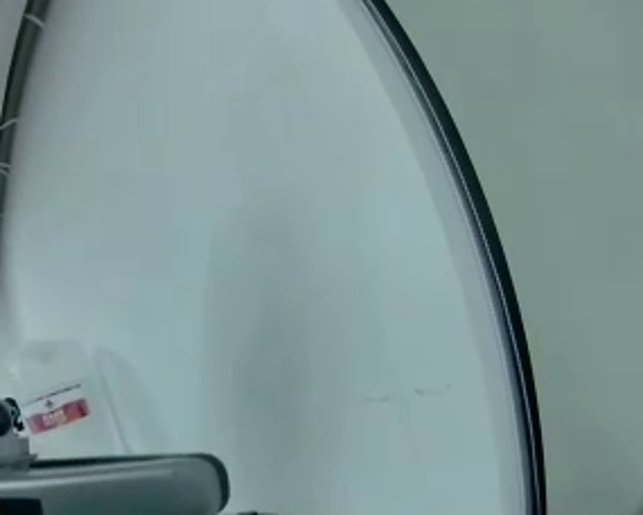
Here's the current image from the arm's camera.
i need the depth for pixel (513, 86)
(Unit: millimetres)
402 millimetres.
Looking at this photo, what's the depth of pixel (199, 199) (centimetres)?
54.6 centimetres.
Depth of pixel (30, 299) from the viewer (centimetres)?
150.7 centimetres.
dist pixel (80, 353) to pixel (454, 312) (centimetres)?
103.8 centimetres.
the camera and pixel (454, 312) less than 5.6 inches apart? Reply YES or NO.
NO.
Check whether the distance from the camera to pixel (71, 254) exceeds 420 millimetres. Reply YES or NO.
YES.
